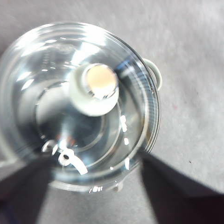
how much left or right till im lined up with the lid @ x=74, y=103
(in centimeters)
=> About 2.8cm to the left.
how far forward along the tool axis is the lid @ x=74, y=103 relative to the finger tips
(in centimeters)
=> 14.4cm in the pointing direction.
